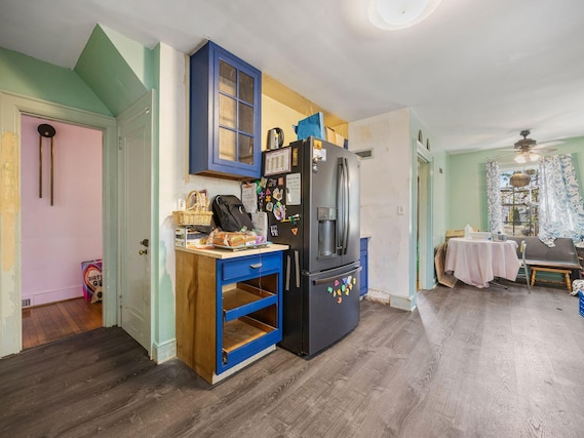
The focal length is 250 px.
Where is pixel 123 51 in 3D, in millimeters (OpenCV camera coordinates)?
(-1243, -1228, 1786)

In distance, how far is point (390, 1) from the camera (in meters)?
1.48

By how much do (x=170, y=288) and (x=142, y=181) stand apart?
0.93 m

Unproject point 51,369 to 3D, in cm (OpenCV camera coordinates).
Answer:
(-176, 110, 175)

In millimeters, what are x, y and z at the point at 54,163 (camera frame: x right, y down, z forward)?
(-3011, -699, 3038)

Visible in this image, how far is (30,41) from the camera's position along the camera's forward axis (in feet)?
5.90

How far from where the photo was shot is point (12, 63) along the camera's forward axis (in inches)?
74.6

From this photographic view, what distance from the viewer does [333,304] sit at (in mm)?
2174

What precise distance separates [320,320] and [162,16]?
248cm

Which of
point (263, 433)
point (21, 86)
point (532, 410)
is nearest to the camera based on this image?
point (263, 433)

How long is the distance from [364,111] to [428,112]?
0.82 meters

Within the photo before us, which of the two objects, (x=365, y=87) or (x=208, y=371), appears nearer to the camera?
(x=208, y=371)

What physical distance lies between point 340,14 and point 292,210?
1368mm

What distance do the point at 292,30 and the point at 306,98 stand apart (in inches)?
41.0

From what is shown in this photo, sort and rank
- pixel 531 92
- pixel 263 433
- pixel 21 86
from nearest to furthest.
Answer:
pixel 263 433
pixel 21 86
pixel 531 92

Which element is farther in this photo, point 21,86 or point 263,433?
point 21,86

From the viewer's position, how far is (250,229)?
227cm

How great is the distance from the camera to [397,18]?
1.59 metres

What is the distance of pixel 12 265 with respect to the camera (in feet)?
6.20

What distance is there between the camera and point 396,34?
183 centimetres

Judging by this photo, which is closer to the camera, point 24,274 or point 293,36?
point 293,36

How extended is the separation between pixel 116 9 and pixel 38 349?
8.70 feet

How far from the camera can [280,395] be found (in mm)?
1583
